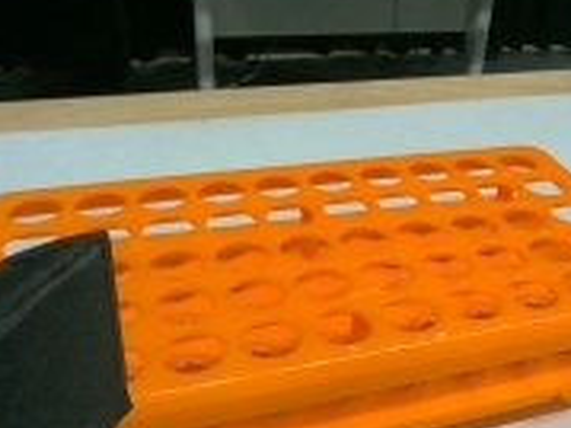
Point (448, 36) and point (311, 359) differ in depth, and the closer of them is point (311, 359).
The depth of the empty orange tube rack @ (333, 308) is 22.3 centimetres.
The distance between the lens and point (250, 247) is 25.4 centimetres.
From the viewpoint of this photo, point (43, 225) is 26.5 centimetres away.
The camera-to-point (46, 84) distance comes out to 187.5 centimetres.
